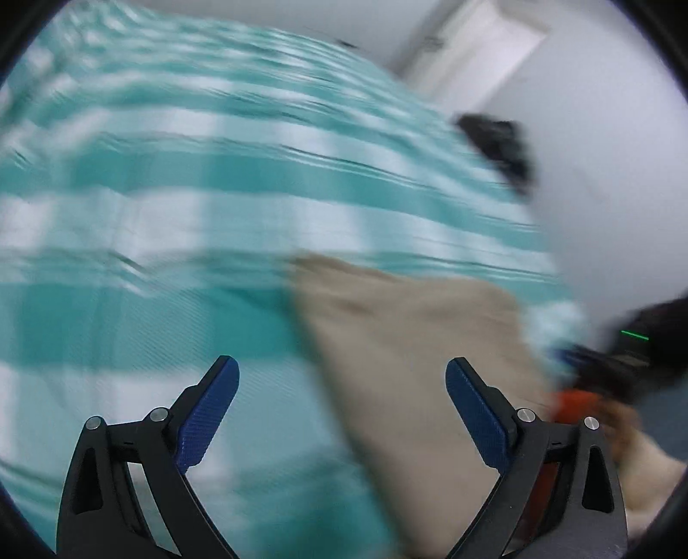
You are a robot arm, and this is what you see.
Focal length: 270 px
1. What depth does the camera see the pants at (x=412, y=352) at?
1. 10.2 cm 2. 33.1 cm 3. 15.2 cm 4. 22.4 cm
4.
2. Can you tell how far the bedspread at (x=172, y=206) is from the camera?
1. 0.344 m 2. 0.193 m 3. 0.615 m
2.
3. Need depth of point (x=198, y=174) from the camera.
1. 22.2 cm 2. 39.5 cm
1.
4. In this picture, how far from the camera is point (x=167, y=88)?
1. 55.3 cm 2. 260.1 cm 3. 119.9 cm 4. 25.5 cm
4.
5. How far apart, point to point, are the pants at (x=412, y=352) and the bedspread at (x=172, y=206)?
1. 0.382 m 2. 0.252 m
2.
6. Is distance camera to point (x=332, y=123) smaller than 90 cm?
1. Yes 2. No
1.
